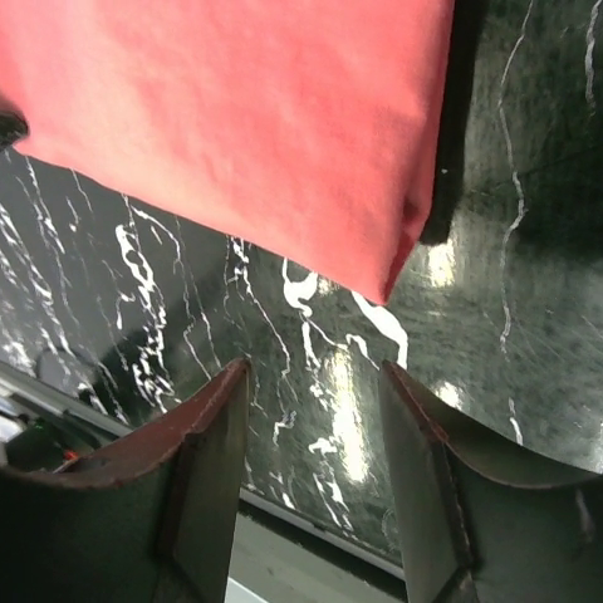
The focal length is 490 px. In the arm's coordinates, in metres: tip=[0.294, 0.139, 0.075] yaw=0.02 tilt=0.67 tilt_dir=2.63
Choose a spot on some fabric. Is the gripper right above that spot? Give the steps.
Fabric: pixel (277, 124)
Where the gripper would land: (409, 283)
Gap right in the picture ≈ -0.036 m
Gap up in the picture ≈ 0.063 m
Picture right, in the arm's axes = (cos(yaw), sin(yaw)) = (cos(0.02), sin(0.02)) = (1.000, 0.020)
Picture up, in the arm's axes = (-sin(yaw), cos(yaw)) = (-0.020, 1.000)
Move = gap right · picture right + gap up · picture up = -0.036 · (1.000, 0.020) + 0.063 · (-0.020, 1.000) = (-0.037, 0.062) m
Target = tip + move = (0.294, 0.139) + (-0.037, 0.062) = (0.257, 0.201) m
Distance to move = √((-0.037)² + 0.062²) = 0.072 m
Lined up (within 0.02 m)? 0.072 ≥ 0.02, so no
